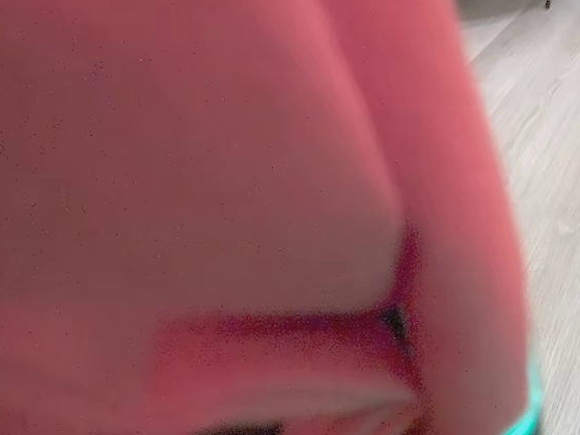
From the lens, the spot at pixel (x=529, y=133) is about one thousand one hundred eighty-seven millimetres away.
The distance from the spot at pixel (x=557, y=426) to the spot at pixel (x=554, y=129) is seven hundred ninety-three millimetres.
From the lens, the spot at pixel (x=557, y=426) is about six hundred three millimetres away.
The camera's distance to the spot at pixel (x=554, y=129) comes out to one thousand one hundred eighty-five millimetres.
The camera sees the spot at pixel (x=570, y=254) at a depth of eight hundred thirty-eight millimetres.
